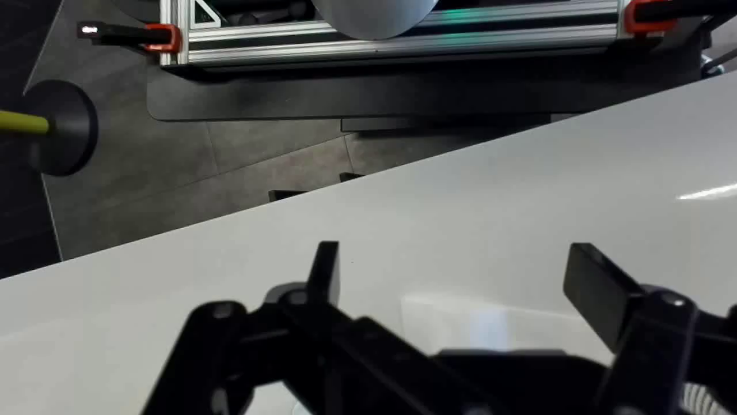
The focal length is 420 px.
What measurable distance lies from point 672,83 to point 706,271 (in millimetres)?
183

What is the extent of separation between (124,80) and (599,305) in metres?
1.752

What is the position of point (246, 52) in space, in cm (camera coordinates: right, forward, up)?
(-13.9, 47.0, 17.4)

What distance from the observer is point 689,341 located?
0.091 meters

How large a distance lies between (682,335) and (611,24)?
384mm

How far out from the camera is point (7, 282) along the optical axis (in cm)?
54.6

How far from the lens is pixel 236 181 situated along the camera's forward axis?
1411 mm

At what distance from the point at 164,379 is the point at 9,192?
6.960 ft

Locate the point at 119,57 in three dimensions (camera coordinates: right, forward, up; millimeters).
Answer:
(-904, 1517, 544)

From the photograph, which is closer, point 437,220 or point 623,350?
point 623,350

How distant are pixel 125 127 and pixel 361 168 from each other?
35.26 inches

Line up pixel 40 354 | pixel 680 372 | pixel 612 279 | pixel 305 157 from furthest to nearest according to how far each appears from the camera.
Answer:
pixel 305 157
pixel 40 354
pixel 612 279
pixel 680 372

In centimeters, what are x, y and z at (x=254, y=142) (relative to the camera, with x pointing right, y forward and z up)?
(-38.6, 139.1, 22.0)

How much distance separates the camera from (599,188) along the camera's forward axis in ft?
1.220

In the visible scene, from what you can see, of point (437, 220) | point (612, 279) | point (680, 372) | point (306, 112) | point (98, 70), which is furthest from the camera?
point (98, 70)

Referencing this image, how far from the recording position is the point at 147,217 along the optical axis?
4.942ft

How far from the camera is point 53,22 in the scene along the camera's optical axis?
1.596 meters

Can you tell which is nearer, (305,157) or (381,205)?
(381,205)

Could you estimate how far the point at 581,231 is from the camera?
37.7 cm

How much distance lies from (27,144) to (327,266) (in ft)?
6.586

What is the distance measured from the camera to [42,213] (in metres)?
1.646

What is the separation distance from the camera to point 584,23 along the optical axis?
1.287 ft

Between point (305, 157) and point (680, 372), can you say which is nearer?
point (680, 372)
